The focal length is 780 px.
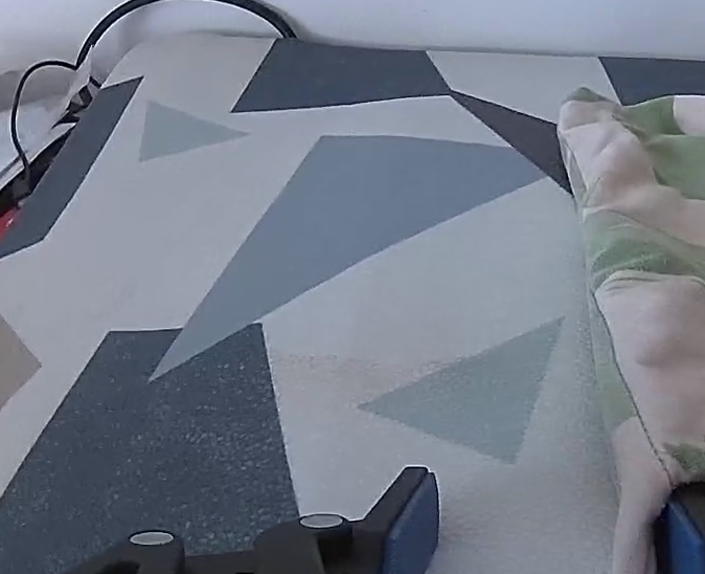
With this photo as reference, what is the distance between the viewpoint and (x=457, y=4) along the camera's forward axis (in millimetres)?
437

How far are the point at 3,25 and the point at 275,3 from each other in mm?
199

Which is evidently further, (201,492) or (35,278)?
(35,278)

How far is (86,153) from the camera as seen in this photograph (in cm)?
38.1

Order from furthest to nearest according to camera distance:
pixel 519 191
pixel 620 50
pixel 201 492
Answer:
pixel 620 50
pixel 519 191
pixel 201 492

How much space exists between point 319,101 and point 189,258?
14.3 centimetres

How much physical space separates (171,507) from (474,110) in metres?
0.24

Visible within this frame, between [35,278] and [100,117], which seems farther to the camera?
[100,117]

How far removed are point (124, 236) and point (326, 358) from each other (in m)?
0.13

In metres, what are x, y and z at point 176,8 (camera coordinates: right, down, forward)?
(-0.117, -0.170, 0.458)

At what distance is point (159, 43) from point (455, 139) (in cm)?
21.6

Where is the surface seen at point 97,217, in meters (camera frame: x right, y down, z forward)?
(-0.114, -0.030, 0.331)

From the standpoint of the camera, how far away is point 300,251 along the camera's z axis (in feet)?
0.93

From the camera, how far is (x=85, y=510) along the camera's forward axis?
0.642 ft

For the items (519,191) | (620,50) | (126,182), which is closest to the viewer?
(519,191)

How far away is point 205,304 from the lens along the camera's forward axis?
0.27 meters

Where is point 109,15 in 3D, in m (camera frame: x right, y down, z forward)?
(-0.161, -0.167, 0.456)

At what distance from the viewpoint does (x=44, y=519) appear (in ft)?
0.64

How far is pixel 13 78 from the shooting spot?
490mm

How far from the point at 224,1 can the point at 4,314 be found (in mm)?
254

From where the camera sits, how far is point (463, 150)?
0.33 meters

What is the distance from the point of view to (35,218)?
342 mm

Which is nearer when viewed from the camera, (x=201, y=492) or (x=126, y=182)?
(x=201, y=492)
